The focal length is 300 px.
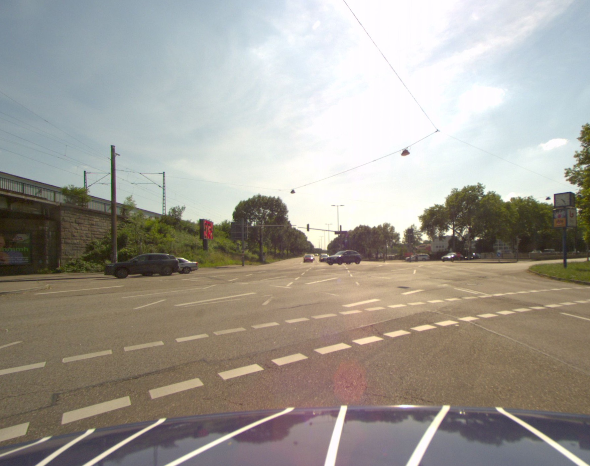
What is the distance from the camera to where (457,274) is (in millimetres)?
18023

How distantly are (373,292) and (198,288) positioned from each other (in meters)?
8.26

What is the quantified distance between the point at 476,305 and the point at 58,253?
34546 millimetres

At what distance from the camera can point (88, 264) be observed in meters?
32.3

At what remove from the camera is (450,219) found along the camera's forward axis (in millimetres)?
73927

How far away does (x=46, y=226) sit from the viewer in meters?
30.0

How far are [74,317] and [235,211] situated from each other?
51.6 metres

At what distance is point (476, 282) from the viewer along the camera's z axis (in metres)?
13.8

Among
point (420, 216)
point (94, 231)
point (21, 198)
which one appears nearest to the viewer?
point (21, 198)

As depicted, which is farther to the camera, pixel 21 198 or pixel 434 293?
pixel 21 198

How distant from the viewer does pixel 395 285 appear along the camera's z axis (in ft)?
42.8

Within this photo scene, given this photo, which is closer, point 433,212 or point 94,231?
point 94,231

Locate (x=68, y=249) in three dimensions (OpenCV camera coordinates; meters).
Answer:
(-20.20, 1.71, 31.69)

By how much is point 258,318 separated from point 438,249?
6557cm

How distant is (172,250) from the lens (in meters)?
37.7

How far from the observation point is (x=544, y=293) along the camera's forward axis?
9797 millimetres

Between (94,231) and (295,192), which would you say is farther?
(94,231)

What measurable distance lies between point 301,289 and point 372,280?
4343 mm

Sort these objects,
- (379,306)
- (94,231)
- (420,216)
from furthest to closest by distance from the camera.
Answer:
1. (420,216)
2. (94,231)
3. (379,306)

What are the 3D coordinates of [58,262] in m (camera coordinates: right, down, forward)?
(-20.53, 2.82, 30.84)

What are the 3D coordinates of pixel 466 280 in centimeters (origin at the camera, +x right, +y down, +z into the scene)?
(912, 249, 1456)

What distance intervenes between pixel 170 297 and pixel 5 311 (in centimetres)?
428

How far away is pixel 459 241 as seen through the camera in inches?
2551
